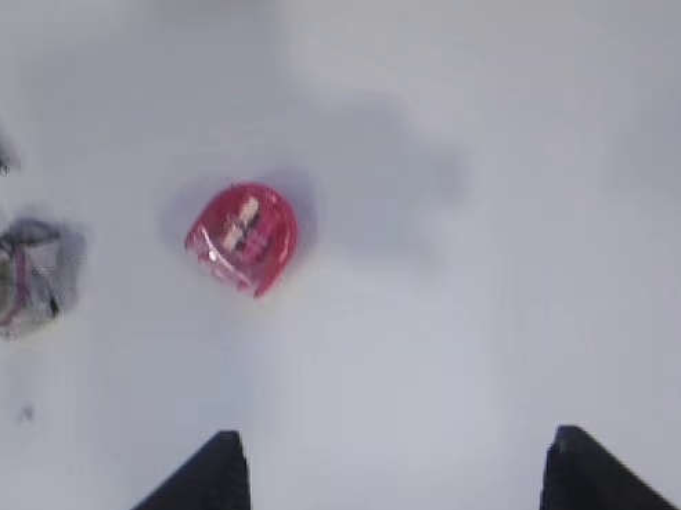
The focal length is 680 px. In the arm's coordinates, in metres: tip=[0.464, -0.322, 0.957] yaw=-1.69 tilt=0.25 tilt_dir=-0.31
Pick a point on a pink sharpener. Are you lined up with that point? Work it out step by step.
Pink sharpener: at (241, 237)
Where the gripper would land: (366, 296)
Offset right in the image ≈ -0.048 m
Offset up in the image ≈ 0.026 m
Image right, in the arm's axes = (cos(yaw), sin(yaw)) = (cos(-1.69), sin(-1.69)) = (-0.119, -0.993)
Image up, in the arm's axes = (-sin(yaw), cos(yaw)) = (0.993, -0.119)
Move = offset right × image right + offset up × image up = -0.048 × (-0.119, -0.993) + 0.026 × (0.993, -0.119) = (0.032, 0.045) m
New position = tip + move = (0.464, -0.322) + (0.032, 0.045) = (0.496, -0.277) m
Length of the move = √(0.032² + 0.045²) = 0.055 m
Lined up (within 0.02 m)? 0.055 ≥ 0.02, so no
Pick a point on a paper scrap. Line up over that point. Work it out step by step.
Paper scrap: at (8, 275)
Where the gripper would land: (366, 296)
Offset right in the image ≈ -0.132 m
Offset up in the image ≈ 0.013 m
Image right, in the arm's axes = (cos(yaw), sin(yaw)) = (cos(-1.69), sin(-1.69)) = (-0.119, -0.993)
Image up, in the arm's axes = (-sin(yaw), cos(yaw)) = (0.993, -0.119)
Move = offset right × image right + offset up × image up = -0.132 × (-0.119, -0.993) + 0.013 × (0.993, -0.119) = (0.029, 0.130) m
New position = tip + move = (0.464, -0.322) + (0.029, 0.130) = (0.493, -0.192) m
Length of the move = √(0.029² + 0.130²) = 0.133 m
Already lined up (within 0.02 m)? 0.133 ≥ 0.02, so no
